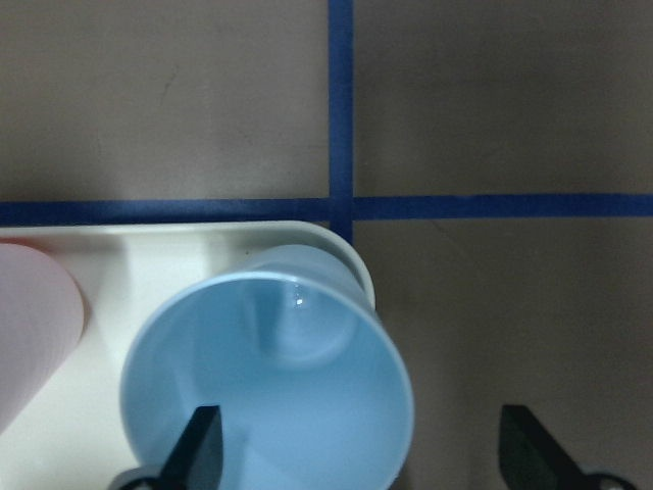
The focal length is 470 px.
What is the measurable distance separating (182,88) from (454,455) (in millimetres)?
201

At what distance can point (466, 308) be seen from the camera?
8.18 inches

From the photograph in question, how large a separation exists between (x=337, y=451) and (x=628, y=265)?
0.151m

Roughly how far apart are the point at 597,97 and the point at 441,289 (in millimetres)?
101

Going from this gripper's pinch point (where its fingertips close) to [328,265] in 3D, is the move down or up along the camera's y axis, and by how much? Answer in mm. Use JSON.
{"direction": "up", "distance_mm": 50}

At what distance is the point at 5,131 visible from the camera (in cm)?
19.1

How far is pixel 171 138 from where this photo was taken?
19.3 centimetres

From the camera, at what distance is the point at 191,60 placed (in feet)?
0.616

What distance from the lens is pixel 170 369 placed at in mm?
144

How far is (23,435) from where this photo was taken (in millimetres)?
213

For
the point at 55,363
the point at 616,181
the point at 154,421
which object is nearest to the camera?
the point at 154,421

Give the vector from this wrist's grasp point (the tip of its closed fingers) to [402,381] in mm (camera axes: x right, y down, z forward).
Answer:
(8, -20, -27)

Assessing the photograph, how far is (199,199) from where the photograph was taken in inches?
7.78

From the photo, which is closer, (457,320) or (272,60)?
(272,60)

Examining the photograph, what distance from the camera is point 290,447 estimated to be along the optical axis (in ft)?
0.498

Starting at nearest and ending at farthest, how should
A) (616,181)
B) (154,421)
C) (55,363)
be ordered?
1. (154,421)
2. (55,363)
3. (616,181)

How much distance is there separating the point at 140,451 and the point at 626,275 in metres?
0.202

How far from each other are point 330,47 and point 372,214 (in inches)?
2.72

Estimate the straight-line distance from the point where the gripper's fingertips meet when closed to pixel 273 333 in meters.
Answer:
0.060

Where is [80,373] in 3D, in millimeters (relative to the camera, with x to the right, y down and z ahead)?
(-110, 56, 208)

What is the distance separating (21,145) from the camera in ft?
0.632

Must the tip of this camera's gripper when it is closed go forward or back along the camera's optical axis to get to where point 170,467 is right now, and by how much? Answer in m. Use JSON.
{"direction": "back", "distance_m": 0.048}

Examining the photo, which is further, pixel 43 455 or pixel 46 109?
pixel 43 455

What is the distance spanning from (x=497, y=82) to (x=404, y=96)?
0.124 ft

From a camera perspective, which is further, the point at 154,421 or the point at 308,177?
the point at 308,177

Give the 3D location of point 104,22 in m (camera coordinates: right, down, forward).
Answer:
(-0.088, -0.088, 0.185)

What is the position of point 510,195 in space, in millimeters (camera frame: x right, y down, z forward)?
(77, -22, 199)
